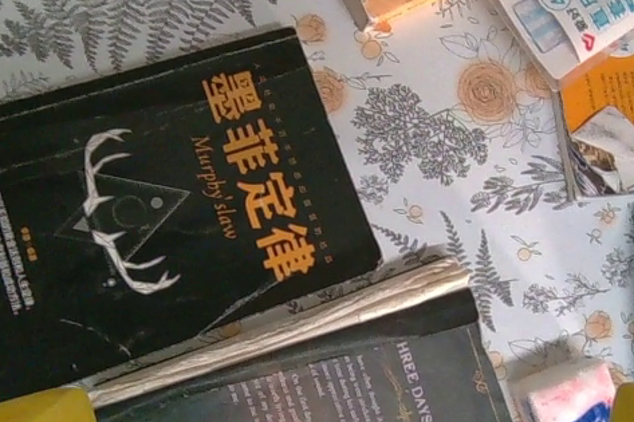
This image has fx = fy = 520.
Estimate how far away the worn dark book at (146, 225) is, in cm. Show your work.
True span ≈ 14.4 cm
Edge pixels: (99, 79), (183, 339)
Apparent span = sqrt((183 - 99)^2 + (339 - 79)^2) = 273 px
Distance = focal length * true span / apparent span = 520 * 14.4 / 273 = 27.4 cm
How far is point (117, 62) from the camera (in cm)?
29.1
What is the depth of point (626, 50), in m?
0.339
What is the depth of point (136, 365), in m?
0.261
